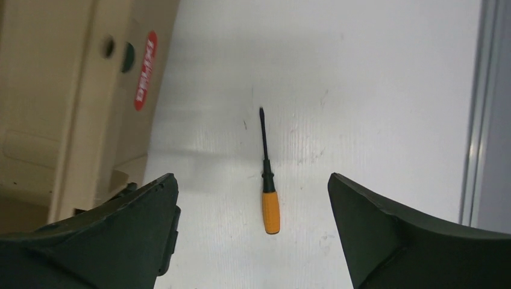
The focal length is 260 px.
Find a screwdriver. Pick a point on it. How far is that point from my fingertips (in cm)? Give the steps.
Where the fingertips would meet: pixel (253, 178), depth ≈ 14.9 cm
Screwdriver: pixel (270, 198), depth ≈ 32.6 cm
Ahead = object depth − fingertip depth = 32.6 − 14.9 = 17.7 cm
Right of the fingertips ≈ 2.0 cm
Down from the fingertips ≈ 4.7 cm
Straight-line distance = √(ahead² + right² + down²) = √(17.7² + 2.0² + 4.7²) = 18.4 cm
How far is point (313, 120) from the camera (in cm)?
33.2
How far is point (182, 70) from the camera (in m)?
0.322
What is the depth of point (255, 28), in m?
0.317
